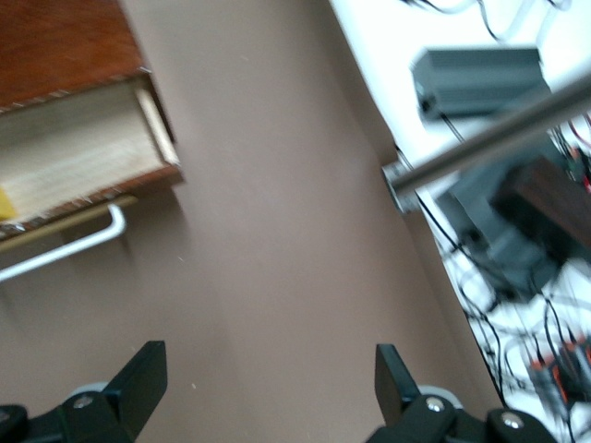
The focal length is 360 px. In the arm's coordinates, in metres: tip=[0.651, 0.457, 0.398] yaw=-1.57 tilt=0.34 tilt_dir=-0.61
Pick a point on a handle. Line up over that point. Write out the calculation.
Handle: at (117, 225)
Going straight down, the gripper lands at: (237, 304)
Offset right in the image ~ -0.140 m
Offset up in the image ~ 0.098 m
Image right, in the arm's axes = (cos(yaw), sin(yaw)) = (cos(-1.57), sin(-1.57)) = (0.001, -1.000)
Image up, in the arm's axes = (-sin(yaw), cos(yaw)) = (1.000, 0.001)
Move = offset right * image right + offset up * image up = -0.140 * (0.001, -1.000) + 0.098 * (1.000, 0.001) = (0.098, 0.140) m
New position = tip + move = (0.651, 0.457) + (0.098, 0.140) = (0.749, 0.597) m
Distance to move = sqrt(0.098**2 + 0.140**2) = 0.171 m
Lined up before moving (within 0.02 m)? 0.171 >= 0.02, so no
